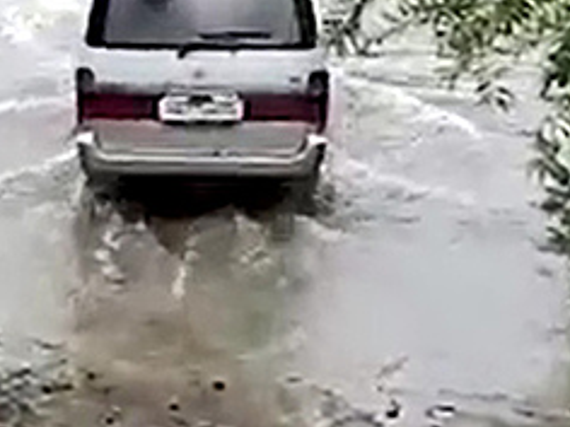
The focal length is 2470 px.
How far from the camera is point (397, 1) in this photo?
12.1m

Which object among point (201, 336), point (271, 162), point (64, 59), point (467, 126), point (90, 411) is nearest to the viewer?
point (90, 411)

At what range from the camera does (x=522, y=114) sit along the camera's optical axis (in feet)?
63.1

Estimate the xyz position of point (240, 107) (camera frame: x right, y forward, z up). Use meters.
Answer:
(-0.27, 14.88, 0.64)

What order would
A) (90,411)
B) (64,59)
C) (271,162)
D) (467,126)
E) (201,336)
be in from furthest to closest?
(64,59) → (467,126) → (271,162) → (201,336) → (90,411)

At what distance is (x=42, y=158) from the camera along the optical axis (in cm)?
1826

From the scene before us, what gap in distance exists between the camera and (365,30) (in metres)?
13.5

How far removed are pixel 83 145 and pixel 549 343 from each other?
419 centimetres

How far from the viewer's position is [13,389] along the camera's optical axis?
35.9ft

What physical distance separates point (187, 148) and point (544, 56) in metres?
3.47

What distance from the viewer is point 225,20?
49.2ft

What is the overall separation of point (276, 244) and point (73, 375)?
3.67 m

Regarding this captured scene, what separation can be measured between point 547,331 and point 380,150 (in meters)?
6.29

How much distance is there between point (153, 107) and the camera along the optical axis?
14.9 m

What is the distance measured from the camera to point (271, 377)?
11.6 metres

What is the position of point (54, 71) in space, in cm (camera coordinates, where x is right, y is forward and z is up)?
(-218, 2323, 134)

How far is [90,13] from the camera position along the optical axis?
1520cm

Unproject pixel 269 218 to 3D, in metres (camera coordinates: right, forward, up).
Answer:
(-0.10, 15.56, -0.03)

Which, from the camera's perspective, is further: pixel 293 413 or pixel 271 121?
pixel 271 121

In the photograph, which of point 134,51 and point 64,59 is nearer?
point 134,51

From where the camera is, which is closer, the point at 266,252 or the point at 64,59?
the point at 266,252

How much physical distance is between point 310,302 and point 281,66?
1864mm

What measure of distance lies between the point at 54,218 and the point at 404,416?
5711 millimetres
